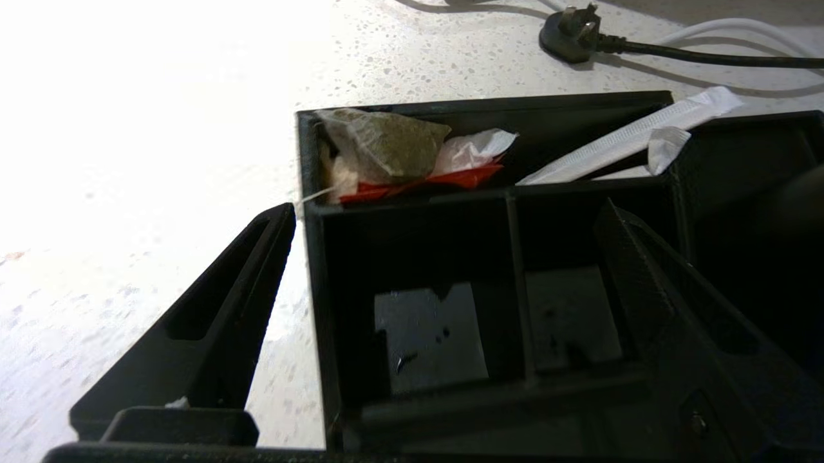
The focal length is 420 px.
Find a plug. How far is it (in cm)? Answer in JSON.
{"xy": [570, 29], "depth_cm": 27.7}
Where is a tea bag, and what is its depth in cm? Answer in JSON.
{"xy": [386, 145], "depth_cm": 14.4}
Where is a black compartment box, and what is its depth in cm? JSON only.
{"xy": [412, 322], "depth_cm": 22.0}
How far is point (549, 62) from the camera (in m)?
0.30
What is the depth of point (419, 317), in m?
0.22
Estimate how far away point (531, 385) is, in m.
0.16
